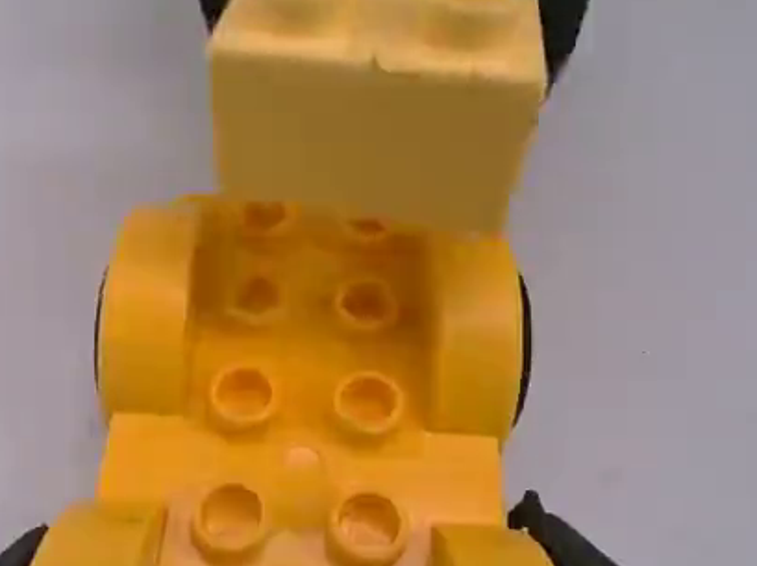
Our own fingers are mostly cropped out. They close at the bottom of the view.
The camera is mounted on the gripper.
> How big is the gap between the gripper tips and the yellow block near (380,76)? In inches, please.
~2.4 inches
